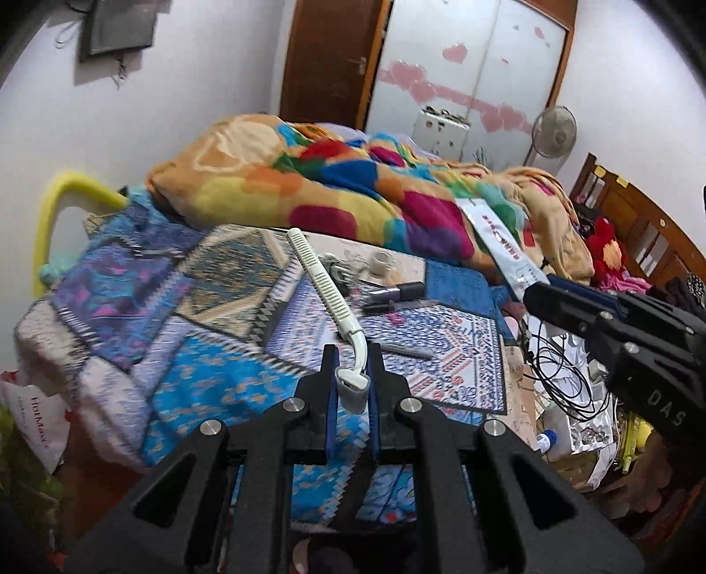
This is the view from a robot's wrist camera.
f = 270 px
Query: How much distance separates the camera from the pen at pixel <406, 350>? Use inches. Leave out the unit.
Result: 13.6
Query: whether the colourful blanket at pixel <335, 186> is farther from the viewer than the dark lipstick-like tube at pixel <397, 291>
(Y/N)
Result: Y
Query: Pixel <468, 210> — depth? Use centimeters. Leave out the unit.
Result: 15.3
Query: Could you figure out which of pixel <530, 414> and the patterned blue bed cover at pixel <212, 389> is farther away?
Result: pixel <530, 414>
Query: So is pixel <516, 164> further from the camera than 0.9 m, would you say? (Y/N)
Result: Y
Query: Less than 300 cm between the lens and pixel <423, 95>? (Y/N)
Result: Y
